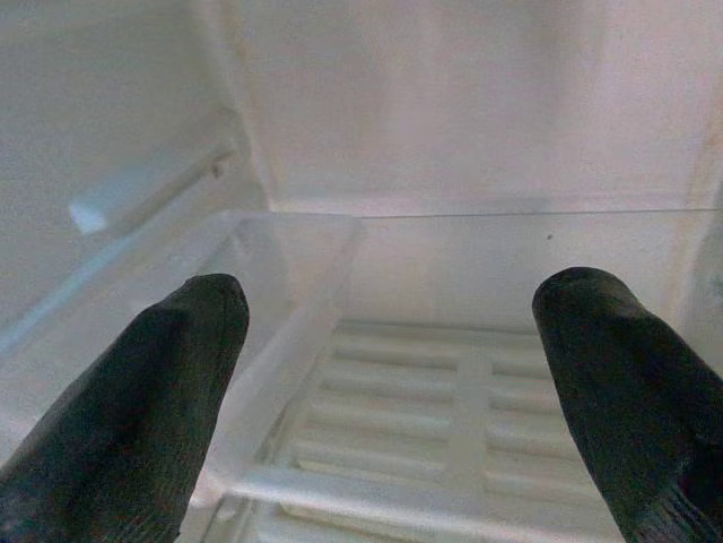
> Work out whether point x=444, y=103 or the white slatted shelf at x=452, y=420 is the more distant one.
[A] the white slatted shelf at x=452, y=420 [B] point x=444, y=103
A
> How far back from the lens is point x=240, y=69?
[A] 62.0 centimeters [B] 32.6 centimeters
B
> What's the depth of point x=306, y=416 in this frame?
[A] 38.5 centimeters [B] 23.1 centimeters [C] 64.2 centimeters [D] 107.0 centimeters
A
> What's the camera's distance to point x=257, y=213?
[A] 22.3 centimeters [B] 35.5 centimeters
B
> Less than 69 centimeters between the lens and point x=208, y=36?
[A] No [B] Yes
B
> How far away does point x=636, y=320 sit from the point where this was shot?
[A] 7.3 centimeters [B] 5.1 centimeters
A
